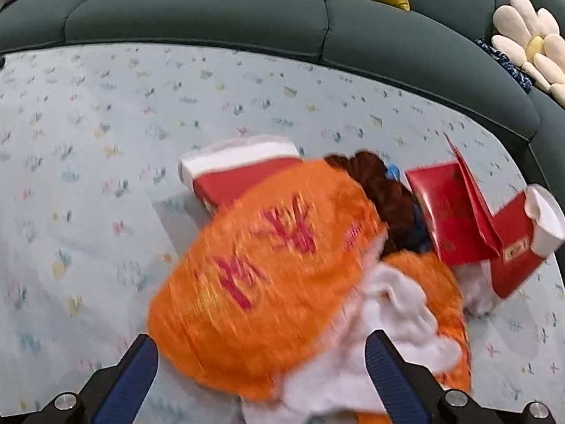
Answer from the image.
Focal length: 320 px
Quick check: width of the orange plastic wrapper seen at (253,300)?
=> 8 centimetres.
